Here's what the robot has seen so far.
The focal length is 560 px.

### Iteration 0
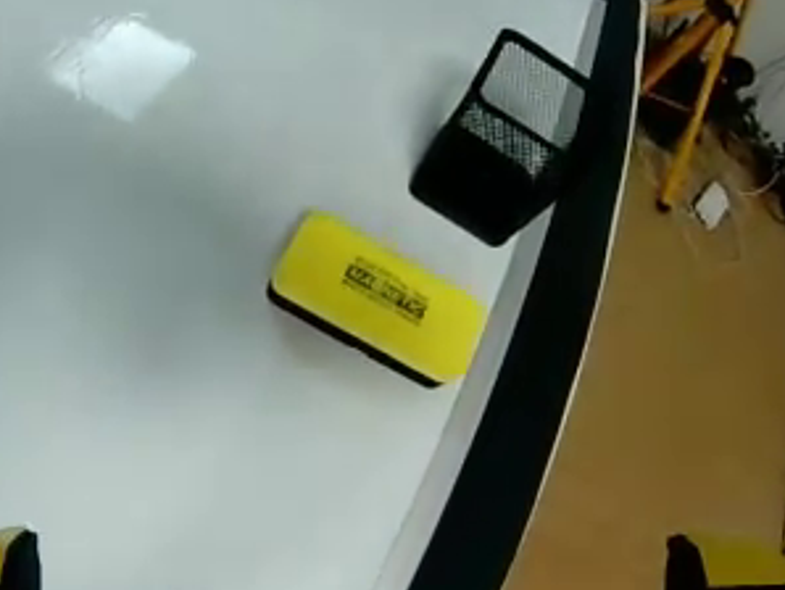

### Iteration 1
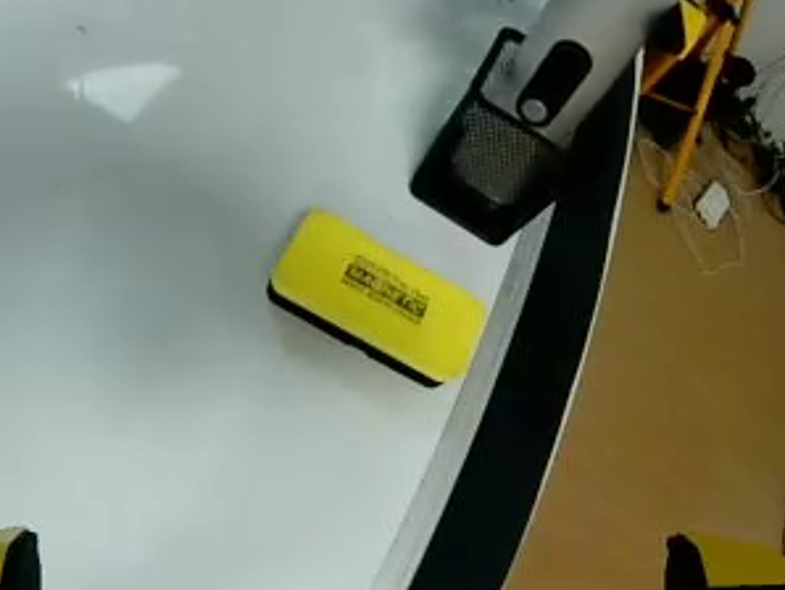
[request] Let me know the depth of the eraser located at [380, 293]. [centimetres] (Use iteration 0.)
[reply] 28.1 cm.
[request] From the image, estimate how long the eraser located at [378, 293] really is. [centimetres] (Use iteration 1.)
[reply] 11.2 cm.
